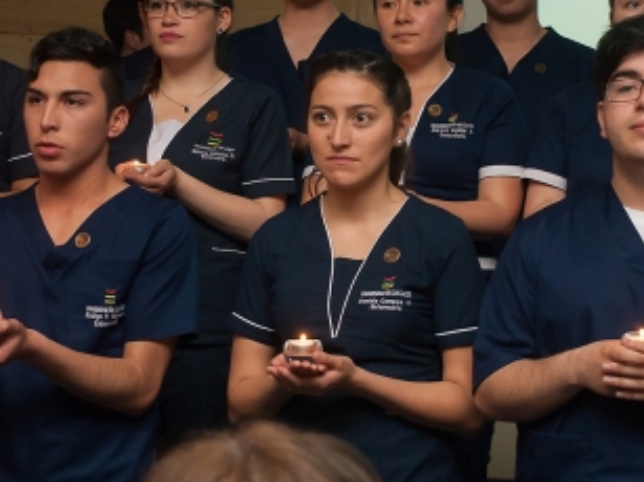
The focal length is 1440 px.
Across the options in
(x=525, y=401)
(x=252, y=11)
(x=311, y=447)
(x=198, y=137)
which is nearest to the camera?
(x=311, y=447)

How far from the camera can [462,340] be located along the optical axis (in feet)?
9.51

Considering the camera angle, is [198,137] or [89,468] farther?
[198,137]

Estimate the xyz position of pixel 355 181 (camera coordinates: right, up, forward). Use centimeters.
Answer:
(7, 12, 299)

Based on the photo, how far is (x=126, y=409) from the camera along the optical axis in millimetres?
2844

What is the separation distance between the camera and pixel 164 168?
3211 millimetres

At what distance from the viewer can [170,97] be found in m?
3.63

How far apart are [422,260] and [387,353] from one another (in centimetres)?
20

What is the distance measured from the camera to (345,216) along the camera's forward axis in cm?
303

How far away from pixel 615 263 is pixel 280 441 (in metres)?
1.48

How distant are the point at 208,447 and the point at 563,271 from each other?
1507 millimetres

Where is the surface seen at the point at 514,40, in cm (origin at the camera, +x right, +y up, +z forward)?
(57, 60, 430)

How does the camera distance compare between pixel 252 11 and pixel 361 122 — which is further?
pixel 252 11

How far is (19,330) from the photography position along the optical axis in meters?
2.60

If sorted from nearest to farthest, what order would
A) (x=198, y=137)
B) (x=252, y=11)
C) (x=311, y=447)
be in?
(x=311, y=447) < (x=198, y=137) < (x=252, y=11)

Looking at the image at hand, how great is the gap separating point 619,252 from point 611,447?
1.16 feet

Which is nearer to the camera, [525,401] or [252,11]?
[525,401]

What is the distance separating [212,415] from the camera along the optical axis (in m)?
3.45

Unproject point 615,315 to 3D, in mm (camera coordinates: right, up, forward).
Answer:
(528, -134, 2616)

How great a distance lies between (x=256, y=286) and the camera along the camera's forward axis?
2.99m

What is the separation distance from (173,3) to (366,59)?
0.72 meters

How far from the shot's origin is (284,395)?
2.87 meters

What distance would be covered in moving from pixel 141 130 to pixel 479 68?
119 centimetres
